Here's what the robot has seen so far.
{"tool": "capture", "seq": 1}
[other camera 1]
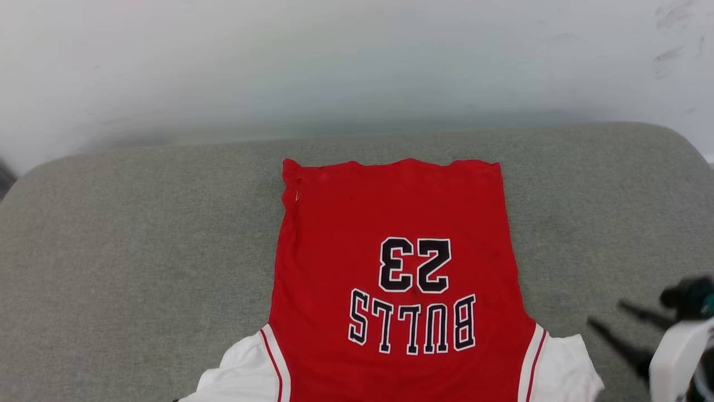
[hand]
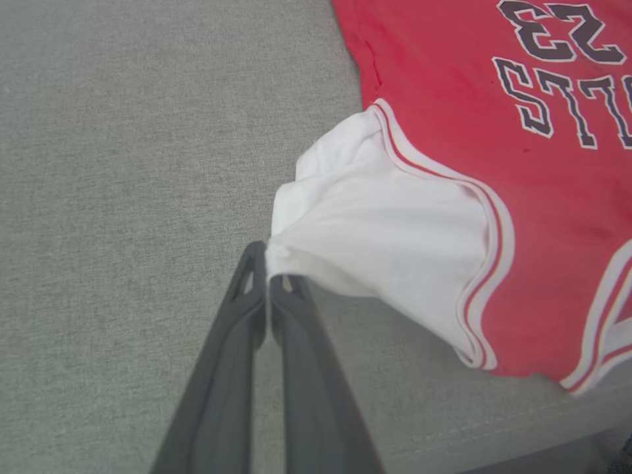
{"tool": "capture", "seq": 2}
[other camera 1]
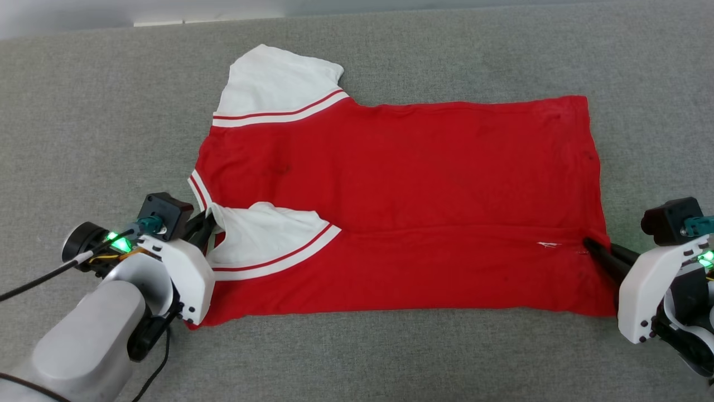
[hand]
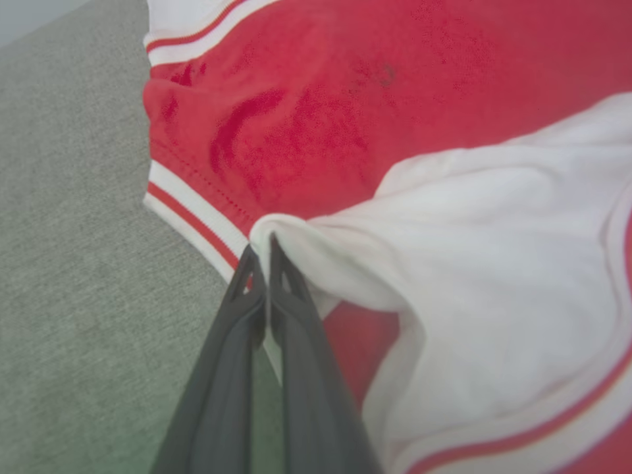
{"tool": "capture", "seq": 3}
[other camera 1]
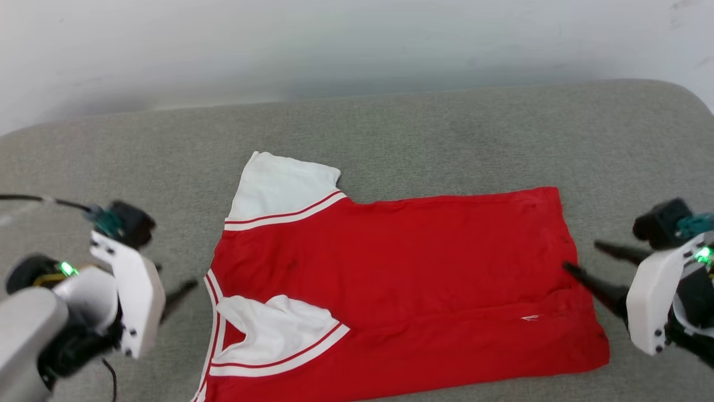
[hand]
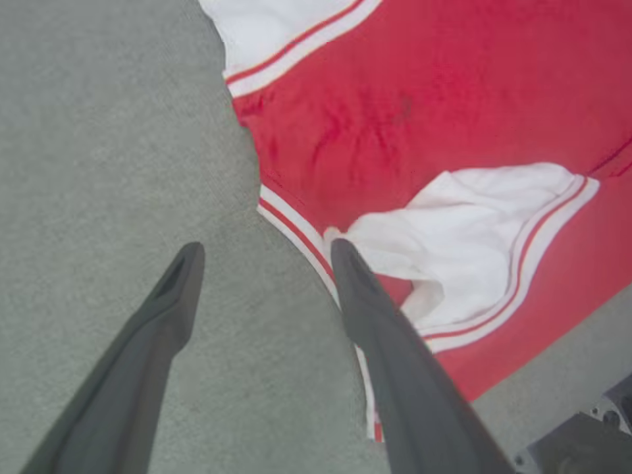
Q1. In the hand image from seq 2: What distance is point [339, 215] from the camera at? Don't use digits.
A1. One hundred nine millimetres.

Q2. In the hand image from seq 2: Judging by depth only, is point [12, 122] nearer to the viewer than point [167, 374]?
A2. Nope.

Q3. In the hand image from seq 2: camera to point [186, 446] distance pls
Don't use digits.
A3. Fifty millimetres.

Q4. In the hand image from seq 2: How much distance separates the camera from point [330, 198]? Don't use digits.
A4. One hundred sixteen millimetres.

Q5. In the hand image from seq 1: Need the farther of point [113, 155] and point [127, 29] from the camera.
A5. Point [127, 29].

